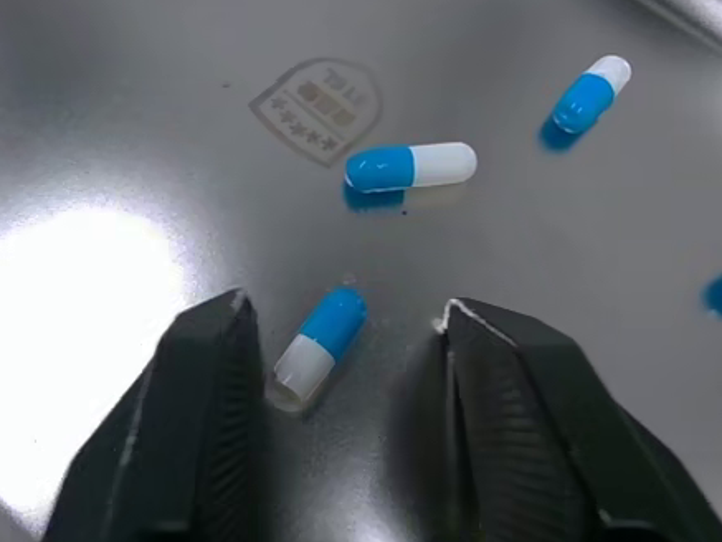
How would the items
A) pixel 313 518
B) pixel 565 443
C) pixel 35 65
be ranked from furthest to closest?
pixel 35 65 → pixel 313 518 → pixel 565 443

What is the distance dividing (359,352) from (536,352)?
0.127 ft

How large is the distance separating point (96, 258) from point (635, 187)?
103 mm

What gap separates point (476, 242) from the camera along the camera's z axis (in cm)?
12.0

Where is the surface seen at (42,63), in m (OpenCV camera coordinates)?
(-0.062, -0.040, 0.120)

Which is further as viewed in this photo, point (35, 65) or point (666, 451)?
point (35, 65)

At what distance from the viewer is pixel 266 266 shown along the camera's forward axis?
111 millimetres

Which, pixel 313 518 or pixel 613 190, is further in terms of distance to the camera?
pixel 613 190

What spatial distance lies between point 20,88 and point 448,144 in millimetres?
82

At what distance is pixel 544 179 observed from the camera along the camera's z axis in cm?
12.8

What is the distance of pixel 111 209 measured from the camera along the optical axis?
4.34 inches

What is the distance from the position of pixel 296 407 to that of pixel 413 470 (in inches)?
0.82

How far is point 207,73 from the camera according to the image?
0.411ft

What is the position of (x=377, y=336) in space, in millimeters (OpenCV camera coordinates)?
(3, 11, 109)

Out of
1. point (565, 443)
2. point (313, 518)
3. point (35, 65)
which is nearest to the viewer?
point (565, 443)

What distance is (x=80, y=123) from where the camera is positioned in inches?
4.56

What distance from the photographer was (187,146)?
118 millimetres

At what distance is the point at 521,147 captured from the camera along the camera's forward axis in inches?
5.13

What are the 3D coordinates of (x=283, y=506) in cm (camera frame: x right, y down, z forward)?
(-1.2, 3.5, 9.6)

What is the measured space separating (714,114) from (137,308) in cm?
12.3

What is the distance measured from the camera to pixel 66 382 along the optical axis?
0.319 feet

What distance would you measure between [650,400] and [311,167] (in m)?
0.072
